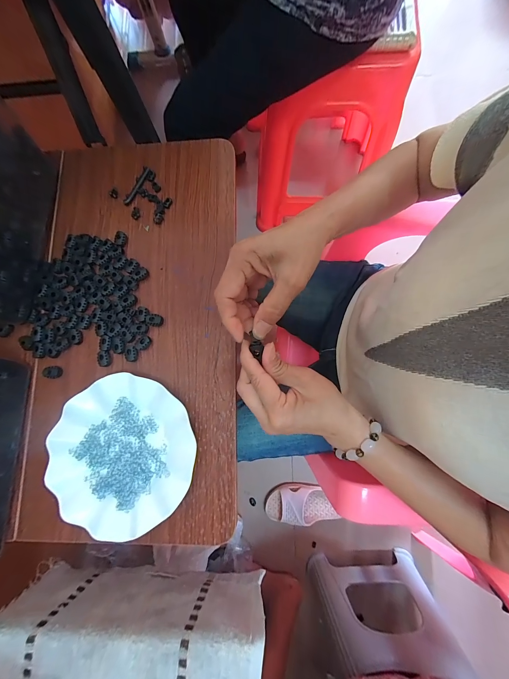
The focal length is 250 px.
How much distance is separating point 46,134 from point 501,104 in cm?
58.9

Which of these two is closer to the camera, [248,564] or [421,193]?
[421,193]

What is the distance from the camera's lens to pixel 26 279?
0.355 meters

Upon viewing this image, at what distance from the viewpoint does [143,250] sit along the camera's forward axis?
0.379 m

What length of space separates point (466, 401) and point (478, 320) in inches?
2.34

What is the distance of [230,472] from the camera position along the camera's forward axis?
32.7 cm

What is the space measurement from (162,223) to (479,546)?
0.551m

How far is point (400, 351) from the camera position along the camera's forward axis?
233 millimetres

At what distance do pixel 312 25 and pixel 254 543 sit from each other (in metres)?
1.131

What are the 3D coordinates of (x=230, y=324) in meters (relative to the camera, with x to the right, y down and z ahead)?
(-0.022, -0.014, 0.230)

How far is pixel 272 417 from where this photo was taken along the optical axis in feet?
0.737

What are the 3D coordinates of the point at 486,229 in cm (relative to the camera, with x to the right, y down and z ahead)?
(16.4, -7.8, 18.0)

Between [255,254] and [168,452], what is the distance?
26.4cm

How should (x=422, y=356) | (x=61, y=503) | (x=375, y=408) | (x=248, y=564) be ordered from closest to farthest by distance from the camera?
(x=422, y=356) < (x=375, y=408) < (x=61, y=503) < (x=248, y=564)

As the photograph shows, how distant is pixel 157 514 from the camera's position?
0.300 meters

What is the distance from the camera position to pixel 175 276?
1.217ft

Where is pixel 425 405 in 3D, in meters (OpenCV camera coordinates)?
(0.143, 0.055, 0.212)

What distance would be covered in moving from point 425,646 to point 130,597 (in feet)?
1.851

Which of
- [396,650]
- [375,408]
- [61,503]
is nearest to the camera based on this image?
[375,408]

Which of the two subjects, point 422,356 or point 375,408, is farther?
point 375,408

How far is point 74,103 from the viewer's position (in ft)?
1.271

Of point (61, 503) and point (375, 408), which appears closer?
point (375, 408)

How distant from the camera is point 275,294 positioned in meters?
0.226
